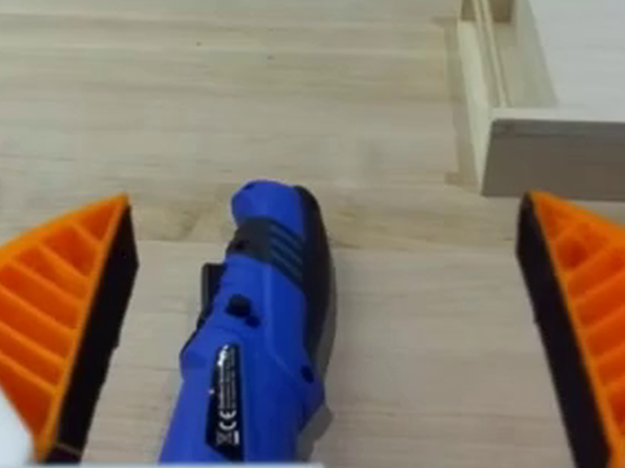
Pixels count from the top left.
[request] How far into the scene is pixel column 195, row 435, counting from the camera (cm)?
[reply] 28.0 cm
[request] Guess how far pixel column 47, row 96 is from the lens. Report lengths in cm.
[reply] 50.2 cm
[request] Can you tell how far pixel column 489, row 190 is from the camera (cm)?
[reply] 42.9 cm
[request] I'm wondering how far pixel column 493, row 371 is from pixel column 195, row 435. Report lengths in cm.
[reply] 13.6 cm
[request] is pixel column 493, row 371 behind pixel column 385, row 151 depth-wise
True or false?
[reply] false
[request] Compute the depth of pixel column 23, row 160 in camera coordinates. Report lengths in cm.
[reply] 45.6 cm
